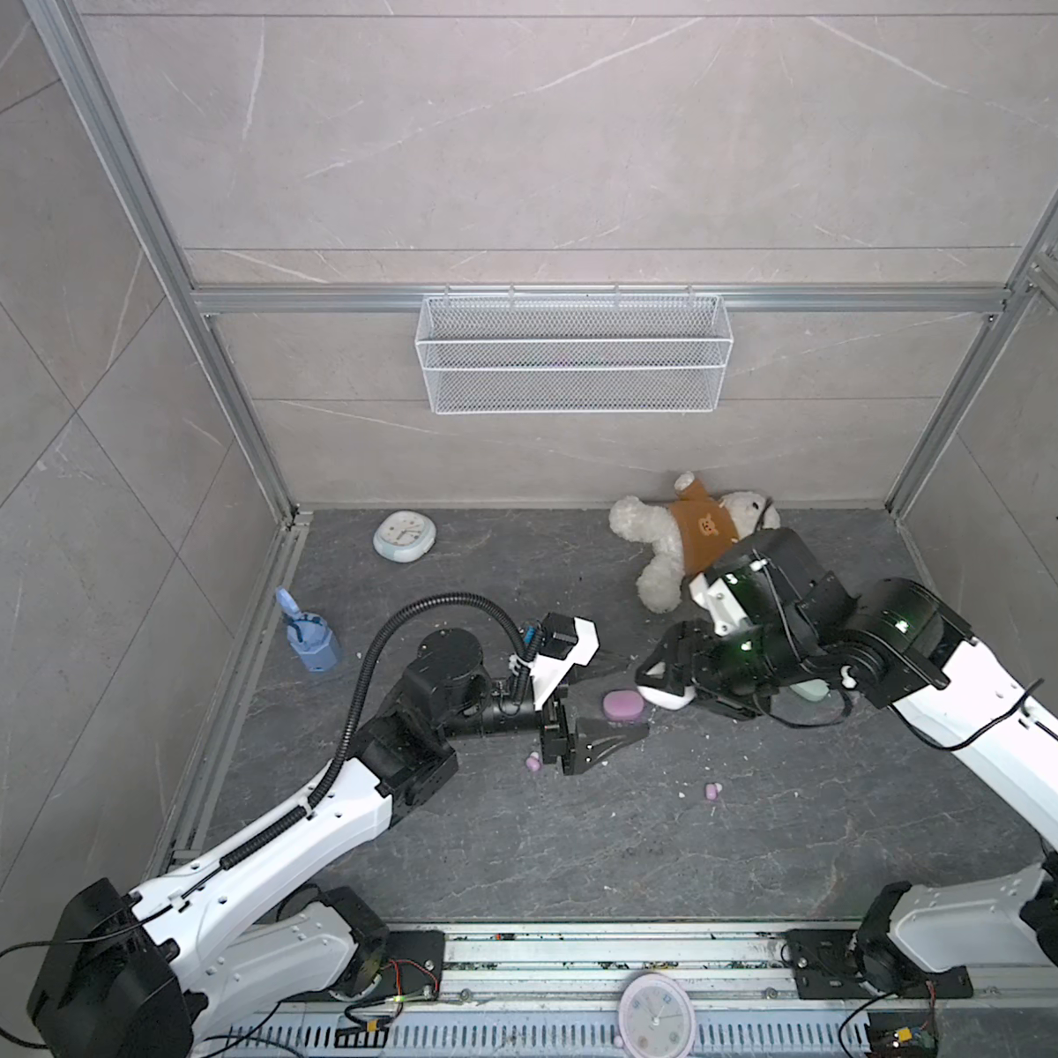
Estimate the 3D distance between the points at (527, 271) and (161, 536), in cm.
63.8
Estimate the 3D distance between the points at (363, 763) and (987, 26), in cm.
101.5
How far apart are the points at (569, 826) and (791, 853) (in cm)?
29.0
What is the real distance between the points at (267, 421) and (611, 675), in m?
0.802
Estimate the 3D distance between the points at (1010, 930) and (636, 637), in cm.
61.5
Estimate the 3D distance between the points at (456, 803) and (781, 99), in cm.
97.4
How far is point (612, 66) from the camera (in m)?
0.732
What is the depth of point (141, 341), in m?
0.847
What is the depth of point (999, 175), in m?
0.836
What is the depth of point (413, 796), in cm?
55.4
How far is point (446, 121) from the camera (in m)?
0.775
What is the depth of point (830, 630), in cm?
45.3
